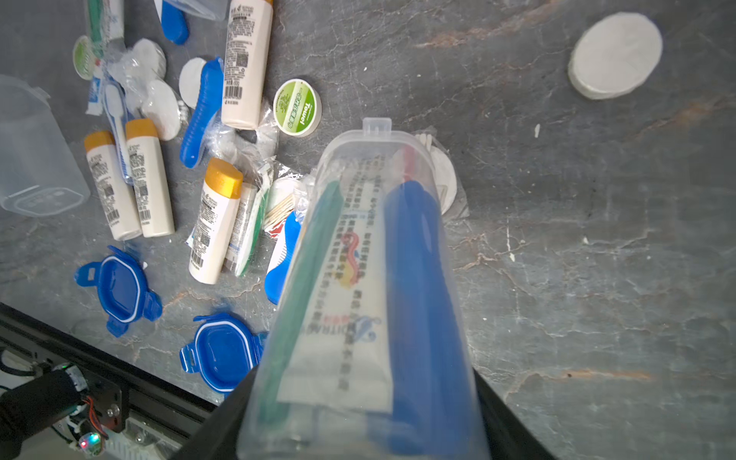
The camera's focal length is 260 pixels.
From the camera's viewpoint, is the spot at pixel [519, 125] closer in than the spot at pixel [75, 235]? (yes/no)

yes

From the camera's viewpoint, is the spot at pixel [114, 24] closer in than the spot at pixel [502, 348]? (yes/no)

no

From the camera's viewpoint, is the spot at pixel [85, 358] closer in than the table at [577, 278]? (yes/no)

no

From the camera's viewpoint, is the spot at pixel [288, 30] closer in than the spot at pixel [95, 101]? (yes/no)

yes

